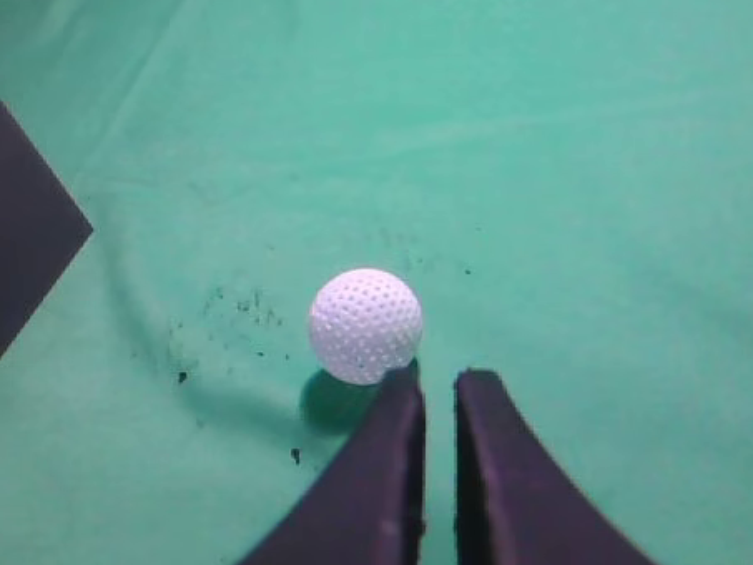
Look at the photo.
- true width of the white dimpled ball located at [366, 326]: 4 cm
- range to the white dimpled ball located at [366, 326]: 26 cm
